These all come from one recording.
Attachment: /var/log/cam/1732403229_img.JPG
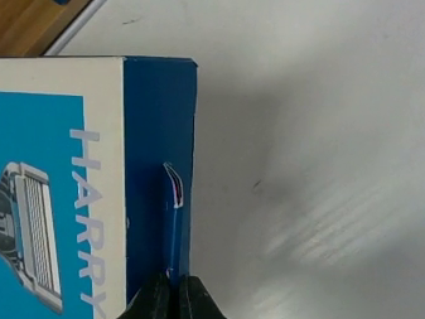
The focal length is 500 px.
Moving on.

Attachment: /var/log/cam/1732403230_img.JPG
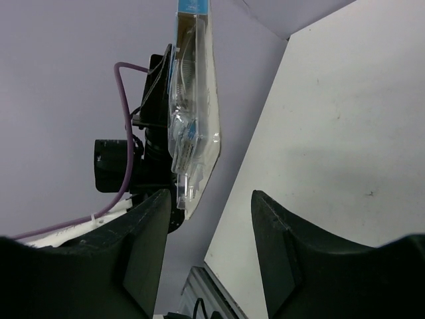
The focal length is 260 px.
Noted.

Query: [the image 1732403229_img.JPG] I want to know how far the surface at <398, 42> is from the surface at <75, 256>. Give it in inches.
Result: The real-world distance between the surface at <398, 42> and the surface at <75, 256> is approximately 6 in.
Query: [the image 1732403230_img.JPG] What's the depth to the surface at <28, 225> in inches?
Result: The surface at <28, 225> is at a depth of 24 in.
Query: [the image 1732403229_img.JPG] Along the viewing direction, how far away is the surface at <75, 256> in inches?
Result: Looking through the camera, the surface at <75, 256> is about 5 in away.
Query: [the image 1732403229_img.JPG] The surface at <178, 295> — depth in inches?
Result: From where the picture was taken, the surface at <178, 295> is about 5 in away.
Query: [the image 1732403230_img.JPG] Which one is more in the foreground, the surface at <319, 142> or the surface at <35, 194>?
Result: Between the surface at <319, 142> and the surface at <35, 194>, the one that comes first in depth is the surface at <319, 142>.
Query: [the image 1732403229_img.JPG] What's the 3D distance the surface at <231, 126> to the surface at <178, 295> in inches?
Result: Between the surface at <231, 126> and the surface at <178, 295>, the distance is 4 in.
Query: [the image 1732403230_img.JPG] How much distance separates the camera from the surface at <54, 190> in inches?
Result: The camera is separated from the surface at <54, 190> by 24 in.
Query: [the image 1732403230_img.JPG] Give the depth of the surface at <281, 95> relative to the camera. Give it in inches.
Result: The z-distance from the camera to the surface at <281, 95> is 27 in.
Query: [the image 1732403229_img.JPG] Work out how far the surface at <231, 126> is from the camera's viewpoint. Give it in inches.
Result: The camera is separated from the surface at <231, 126> by 9 in.
